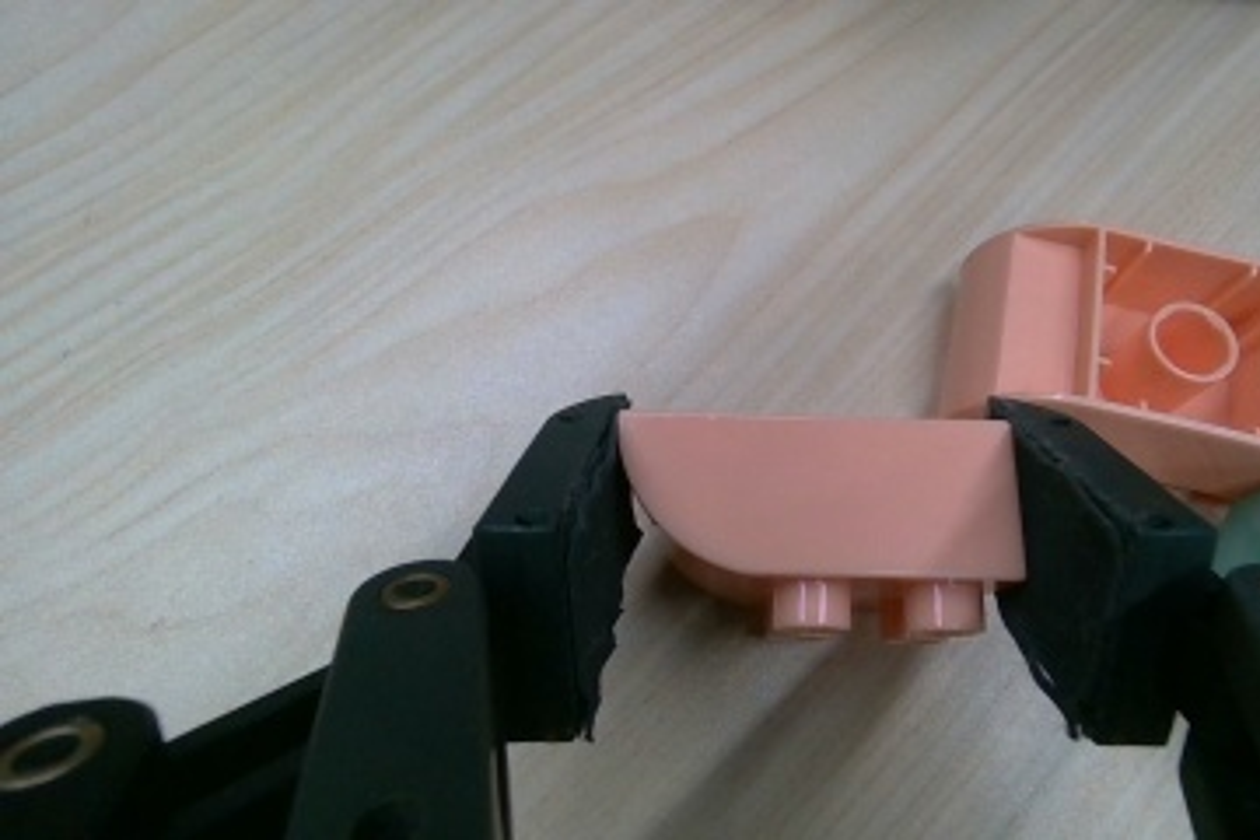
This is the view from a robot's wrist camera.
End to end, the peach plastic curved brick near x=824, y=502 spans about 0.038 meters.
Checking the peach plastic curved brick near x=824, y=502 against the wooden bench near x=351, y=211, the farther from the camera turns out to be the wooden bench.
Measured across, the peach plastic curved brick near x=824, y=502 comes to 0.023 meters.
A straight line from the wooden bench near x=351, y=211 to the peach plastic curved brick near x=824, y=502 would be 0.111 meters long.
